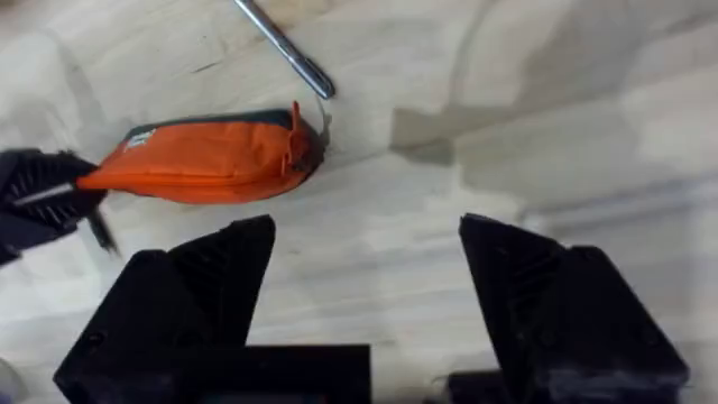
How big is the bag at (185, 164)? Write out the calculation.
Physical size ≈ 22.6 cm
Endpoints: (77, 181), (321, 144)
Size in the image = √((321 − 77)² + (181 − 144)²) = 247 px
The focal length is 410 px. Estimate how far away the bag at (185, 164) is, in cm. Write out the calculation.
Depth = focal length × physical size / size in the image = 410 × 22.6 / 247 = 37.5 cm
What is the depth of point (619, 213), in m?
0.333
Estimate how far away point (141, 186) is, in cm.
35.7
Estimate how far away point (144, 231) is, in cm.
51.0
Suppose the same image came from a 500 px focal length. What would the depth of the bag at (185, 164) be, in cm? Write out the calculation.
Depth = focal length × physical size / size in the image = 500 × 22.6 / 247 = 45.7 cm
